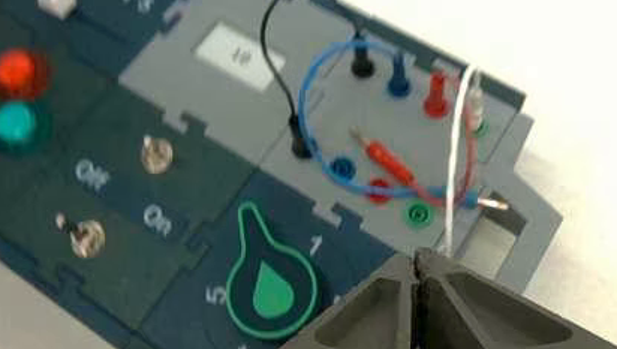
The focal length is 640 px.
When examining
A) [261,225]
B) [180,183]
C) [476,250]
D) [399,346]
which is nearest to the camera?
[399,346]

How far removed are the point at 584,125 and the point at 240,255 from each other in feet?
0.814

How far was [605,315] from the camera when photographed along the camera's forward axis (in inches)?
14.46

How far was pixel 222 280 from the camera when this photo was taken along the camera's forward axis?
319 millimetres

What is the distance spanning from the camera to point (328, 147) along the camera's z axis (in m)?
0.336

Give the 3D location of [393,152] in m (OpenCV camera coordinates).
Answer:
(0.045, -0.012, 0.330)

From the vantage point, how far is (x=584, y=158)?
1.325 ft

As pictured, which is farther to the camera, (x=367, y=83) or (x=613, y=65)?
(x=613, y=65)

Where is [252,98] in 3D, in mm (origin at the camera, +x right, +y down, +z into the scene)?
(-30, -42, 354)

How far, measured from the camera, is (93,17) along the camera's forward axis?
38.8 centimetres

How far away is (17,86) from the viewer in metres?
0.369

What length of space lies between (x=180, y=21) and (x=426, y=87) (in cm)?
14.9

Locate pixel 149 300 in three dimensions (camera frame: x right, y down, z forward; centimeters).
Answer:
(-7.6, 6.1, 32.0)

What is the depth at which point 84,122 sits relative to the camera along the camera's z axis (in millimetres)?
362

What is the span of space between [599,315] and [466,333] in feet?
1.051

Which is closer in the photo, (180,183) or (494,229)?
(180,183)

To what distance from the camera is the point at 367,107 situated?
34.2cm

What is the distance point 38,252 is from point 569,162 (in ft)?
1.043

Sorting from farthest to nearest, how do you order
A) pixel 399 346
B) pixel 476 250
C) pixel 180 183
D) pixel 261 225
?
pixel 476 250
pixel 180 183
pixel 261 225
pixel 399 346

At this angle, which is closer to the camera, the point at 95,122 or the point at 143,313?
the point at 143,313

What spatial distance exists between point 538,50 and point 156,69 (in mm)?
259

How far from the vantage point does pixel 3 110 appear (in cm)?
36.2

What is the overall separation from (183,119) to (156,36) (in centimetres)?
5.8
